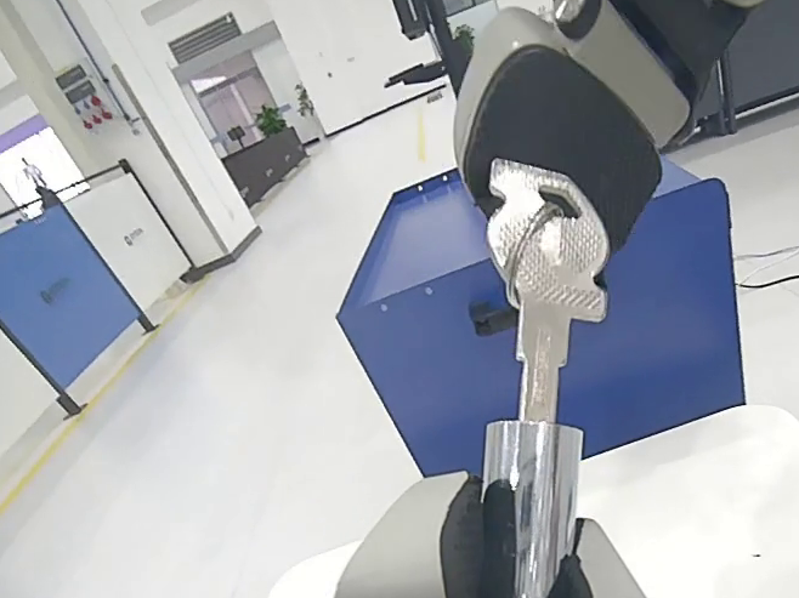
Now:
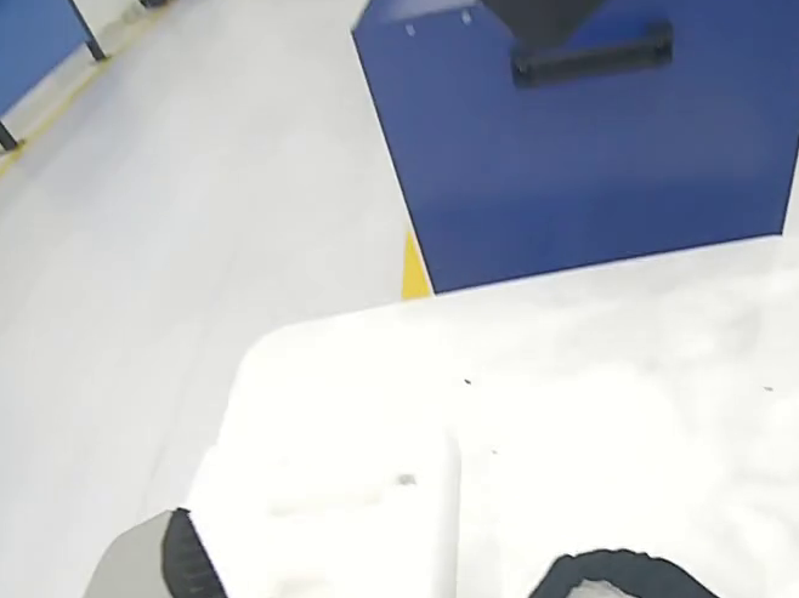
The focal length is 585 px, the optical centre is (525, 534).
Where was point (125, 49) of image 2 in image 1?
[171, 318]
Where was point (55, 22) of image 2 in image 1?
[108, 305]
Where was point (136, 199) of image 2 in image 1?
[184, 443]
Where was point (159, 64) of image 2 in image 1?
[200, 328]
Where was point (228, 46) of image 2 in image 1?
[257, 305]
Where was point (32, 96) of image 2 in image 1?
[92, 367]
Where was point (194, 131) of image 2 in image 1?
[232, 378]
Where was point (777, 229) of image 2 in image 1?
[740, 399]
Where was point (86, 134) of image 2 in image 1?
[140, 393]
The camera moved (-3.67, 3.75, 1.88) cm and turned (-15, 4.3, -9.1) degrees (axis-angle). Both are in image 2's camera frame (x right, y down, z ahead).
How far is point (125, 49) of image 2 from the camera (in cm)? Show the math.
Same point in image 1: (171, 318)
Lens distortion: too large to triangulate
Depth by eye ≈ 387.1 cm
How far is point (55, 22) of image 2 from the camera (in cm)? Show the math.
Same point in image 1: (108, 305)
Lens distortion: too large to triangulate
Depth by eye ≈ 340.1 cm
